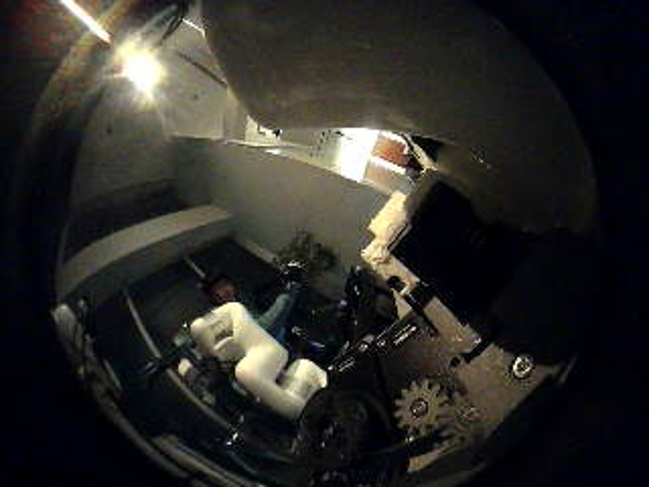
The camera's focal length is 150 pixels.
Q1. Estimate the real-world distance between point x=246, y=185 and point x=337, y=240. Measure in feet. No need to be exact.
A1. 6ft

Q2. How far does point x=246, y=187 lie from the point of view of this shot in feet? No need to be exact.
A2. 9ft

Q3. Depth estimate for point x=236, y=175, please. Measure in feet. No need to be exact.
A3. 8ft

